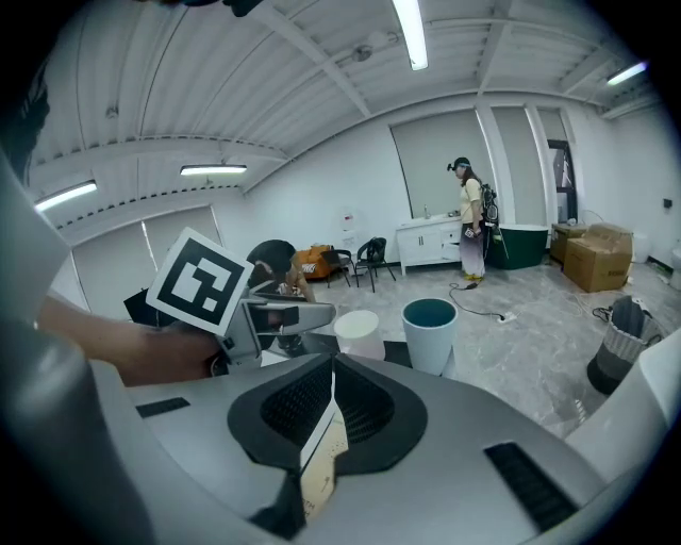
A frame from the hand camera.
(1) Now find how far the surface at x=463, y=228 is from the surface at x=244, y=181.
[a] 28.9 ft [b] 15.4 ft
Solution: [b] 15.4 ft
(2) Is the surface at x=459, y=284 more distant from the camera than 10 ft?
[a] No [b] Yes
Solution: [a] No
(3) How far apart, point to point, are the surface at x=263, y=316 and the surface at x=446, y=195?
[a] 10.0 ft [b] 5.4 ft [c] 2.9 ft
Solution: [a] 10.0 ft
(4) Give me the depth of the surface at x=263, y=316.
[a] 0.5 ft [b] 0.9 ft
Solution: [a] 0.5 ft
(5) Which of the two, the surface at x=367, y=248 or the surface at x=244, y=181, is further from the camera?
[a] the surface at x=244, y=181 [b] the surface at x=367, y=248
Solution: [a] the surface at x=244, y=181
